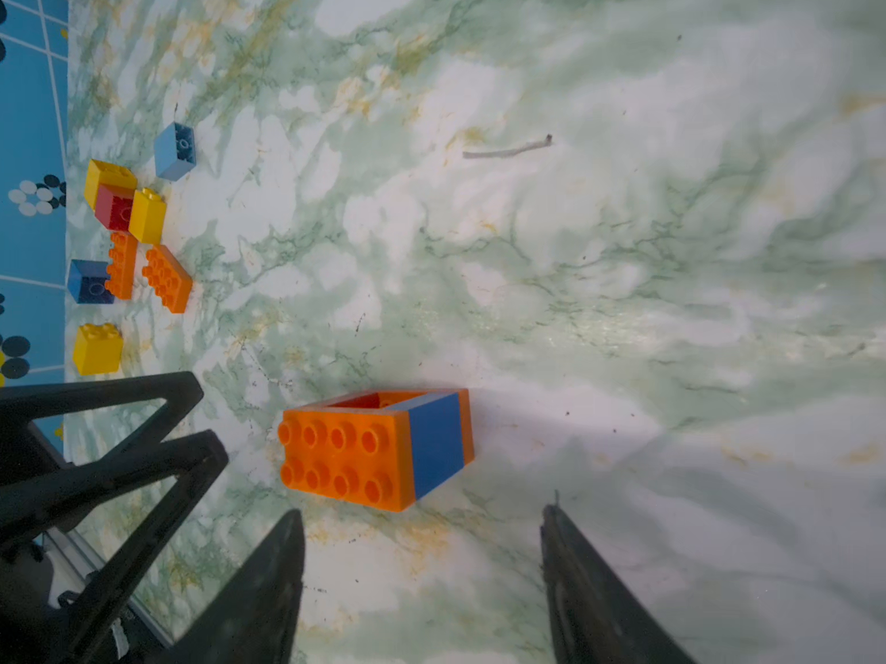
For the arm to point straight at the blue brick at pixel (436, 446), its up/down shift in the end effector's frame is 27 millimetres down.
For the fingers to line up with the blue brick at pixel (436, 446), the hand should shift 5 millimetres to the right.
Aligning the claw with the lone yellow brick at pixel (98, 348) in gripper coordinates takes 322 millimetres to the left and 115 millimetres down.
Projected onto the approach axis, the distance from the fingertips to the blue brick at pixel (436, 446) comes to 55 millimetres.
